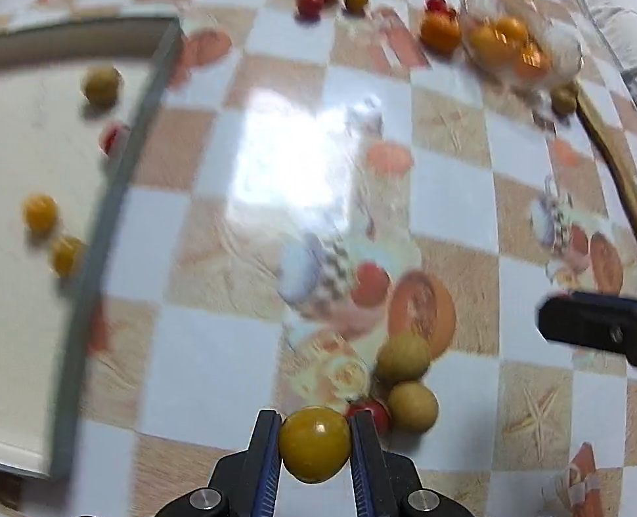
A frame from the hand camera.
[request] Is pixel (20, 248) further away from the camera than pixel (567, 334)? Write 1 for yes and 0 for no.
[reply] 1
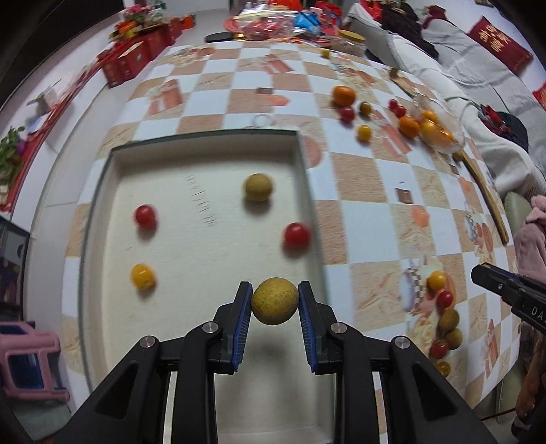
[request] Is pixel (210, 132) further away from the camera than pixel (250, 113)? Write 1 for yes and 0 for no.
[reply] 0
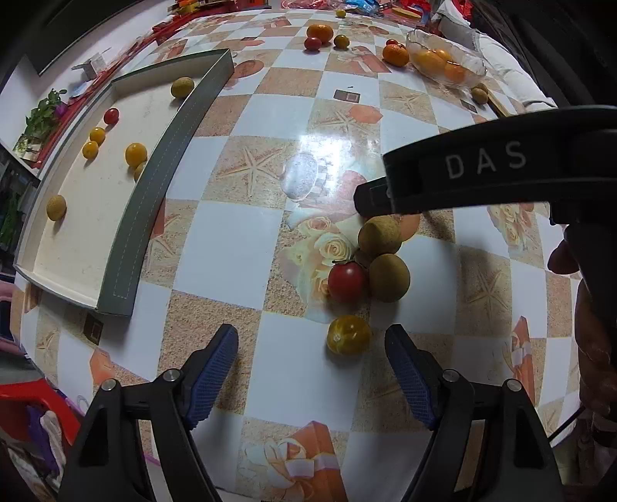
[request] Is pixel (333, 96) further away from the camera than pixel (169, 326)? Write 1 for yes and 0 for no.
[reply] 1
